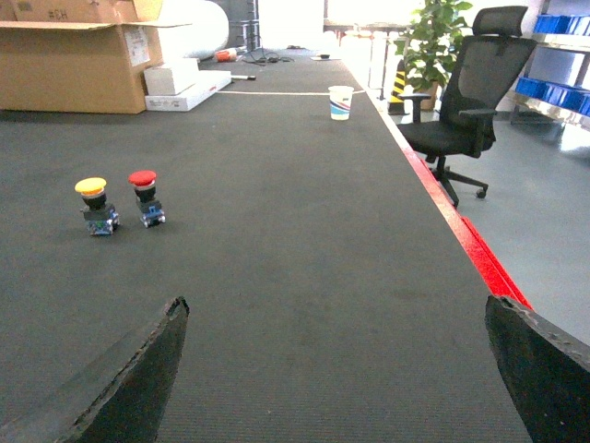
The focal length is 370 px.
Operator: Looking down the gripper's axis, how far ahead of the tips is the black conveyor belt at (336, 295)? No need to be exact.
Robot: Around 26 cm forward.
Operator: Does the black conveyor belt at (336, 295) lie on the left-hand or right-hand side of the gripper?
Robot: Right, I think.
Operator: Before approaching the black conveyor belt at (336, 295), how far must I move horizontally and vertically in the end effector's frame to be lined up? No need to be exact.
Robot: It's 3 cm right and 21 cm down.
